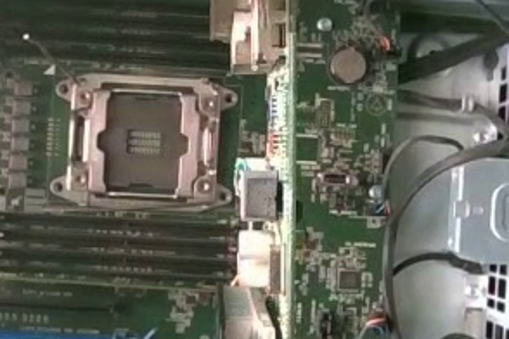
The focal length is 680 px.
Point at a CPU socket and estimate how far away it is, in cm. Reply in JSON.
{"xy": [144, 132], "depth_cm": 38.7}
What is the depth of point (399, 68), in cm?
40.3
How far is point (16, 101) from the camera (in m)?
0.384
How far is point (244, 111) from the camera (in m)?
0.390
